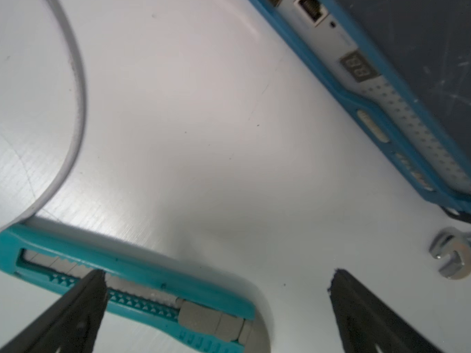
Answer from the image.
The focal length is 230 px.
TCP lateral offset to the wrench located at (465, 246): Right 0.16 m
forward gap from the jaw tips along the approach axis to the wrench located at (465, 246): 0.05 m
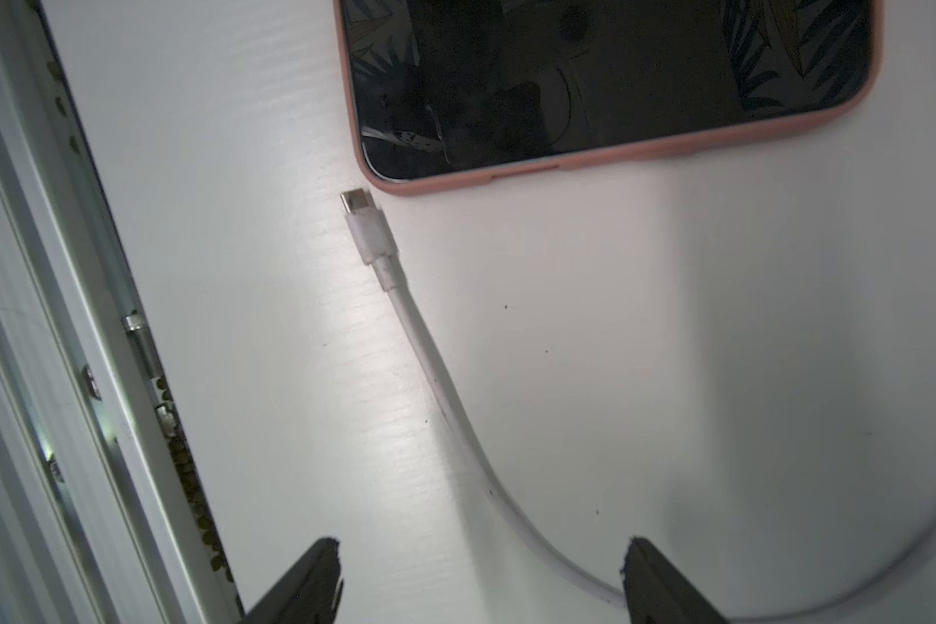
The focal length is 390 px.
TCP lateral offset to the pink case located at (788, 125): Right 0.09 m
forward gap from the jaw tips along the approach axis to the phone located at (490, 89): 0.07 m
